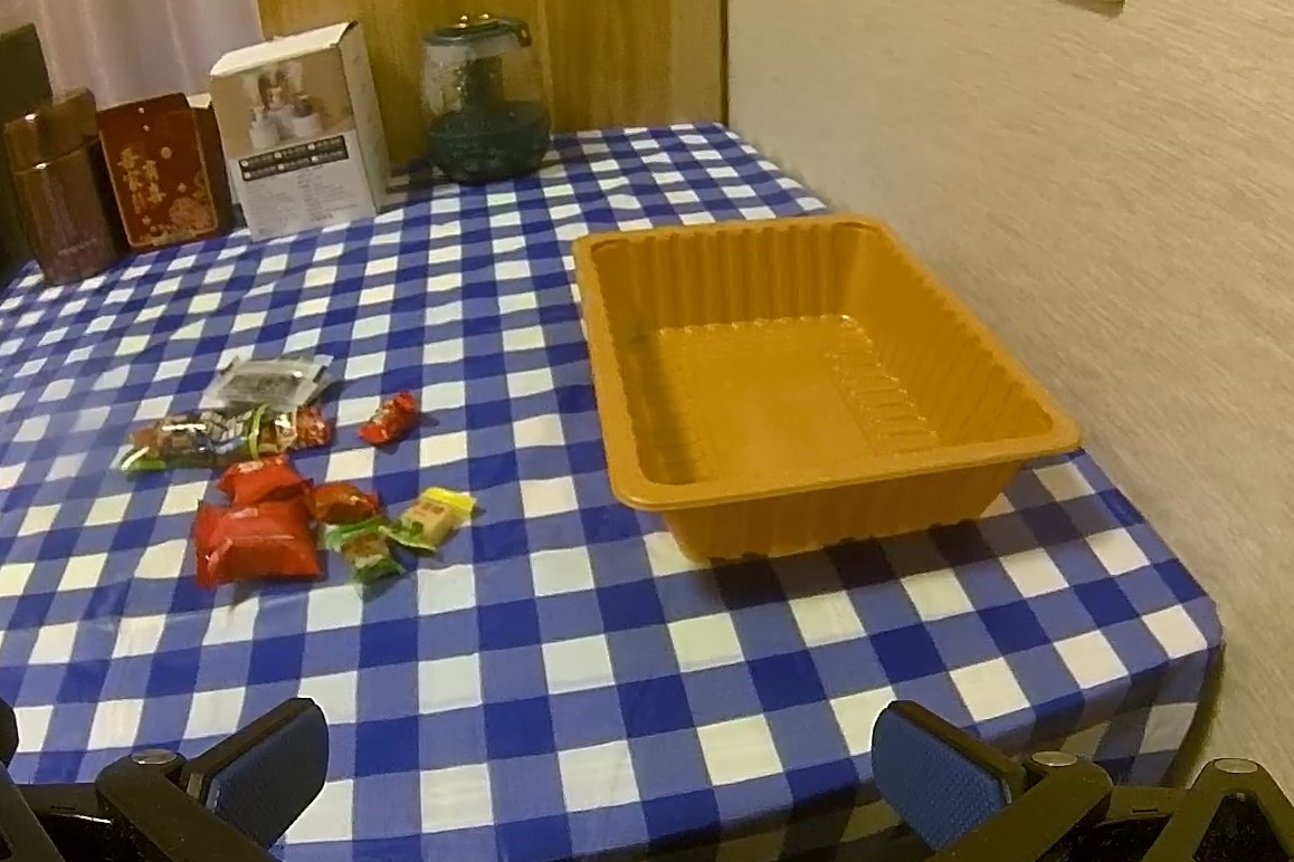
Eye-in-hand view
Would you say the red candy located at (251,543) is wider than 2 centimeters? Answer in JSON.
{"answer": true}
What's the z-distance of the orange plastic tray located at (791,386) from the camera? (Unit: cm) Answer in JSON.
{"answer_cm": 49.1}
